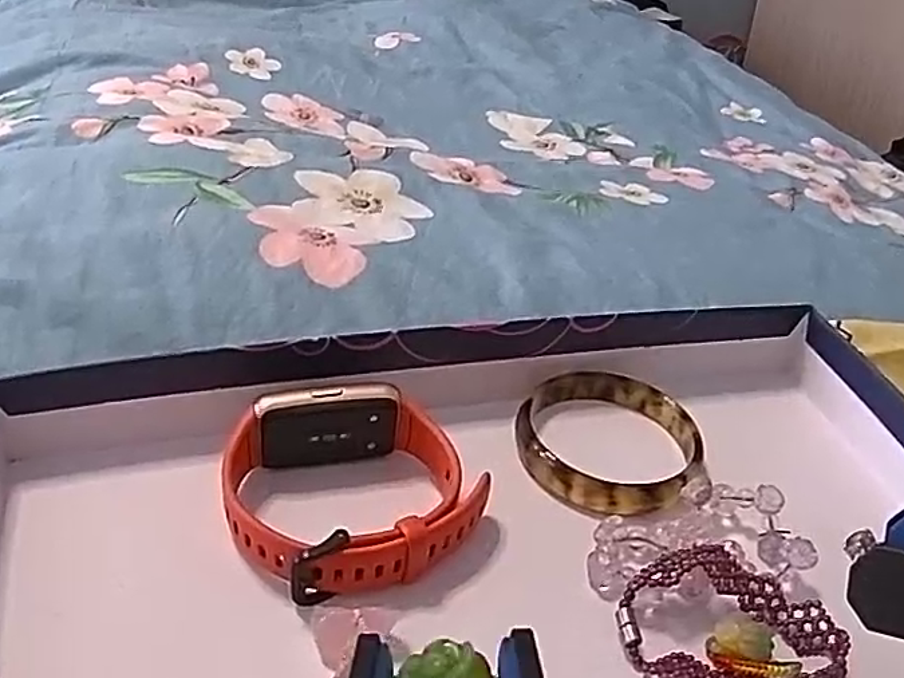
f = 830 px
Width of the orange smartwatch located at [352, 422] please.
Approx. 6.7 centimeters
For my depth test, please say which of the floral duvet located at [256, 156] and the shallow white-lined tray located at [130, 663] is the farther object.
The floral duvet
